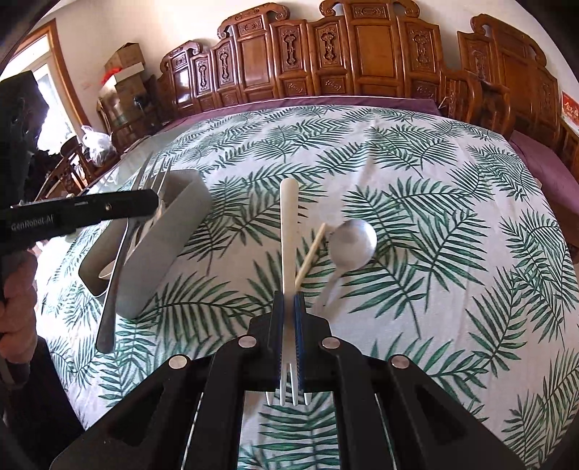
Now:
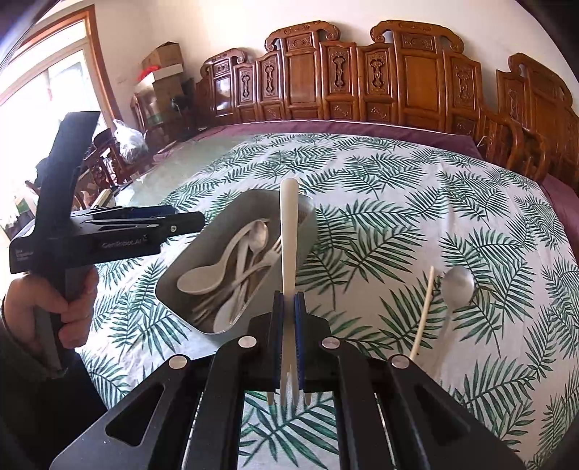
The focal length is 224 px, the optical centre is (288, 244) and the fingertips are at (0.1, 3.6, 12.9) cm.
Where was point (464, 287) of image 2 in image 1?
[355, 243]
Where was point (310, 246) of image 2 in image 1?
[202, 217]
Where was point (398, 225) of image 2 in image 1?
[297, 184]
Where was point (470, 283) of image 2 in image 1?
[365, 238]
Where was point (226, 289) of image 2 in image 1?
[121, 264]
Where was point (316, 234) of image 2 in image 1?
[209, 204]
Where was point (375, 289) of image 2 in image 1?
[251, 252]
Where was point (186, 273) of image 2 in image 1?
[111, 261]
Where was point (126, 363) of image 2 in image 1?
[70, 339]
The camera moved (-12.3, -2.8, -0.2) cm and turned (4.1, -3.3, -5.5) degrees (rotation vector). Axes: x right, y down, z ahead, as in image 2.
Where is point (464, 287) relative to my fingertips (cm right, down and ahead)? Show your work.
Match in image 1: (355, 243)
Lens distortion: too large to triangulate
Depth ≈ 18.8 cm
Right of the camera ≈ 19.7 cm
Down from the camera ≈ 4.8 cm
From the fingertips = (right, down, depth) - fingertips = (19.7, 4.8, 18.8) - (0.1, 3.6, 12.9) = (19.6, 1.2, 5.9) cm
If I closed now, would that point be between the fingertips? no
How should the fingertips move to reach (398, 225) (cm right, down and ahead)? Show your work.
Match in image 1: (297, 184)
Lens distortion: too large to triangulate
Depth ≈ 29.4 cm
Right of the camera ≈ 15.9 cm
Down from the camera ≈ -2.8 cm
From the fingertips = (right, down, depth) - fingertips = (15.9, -2.8, 29.4) - (0.1, 3.6, 12.9) = (15.8, -6.4, 16.5) cm
If I closed now, would that point be between the fingertips? no
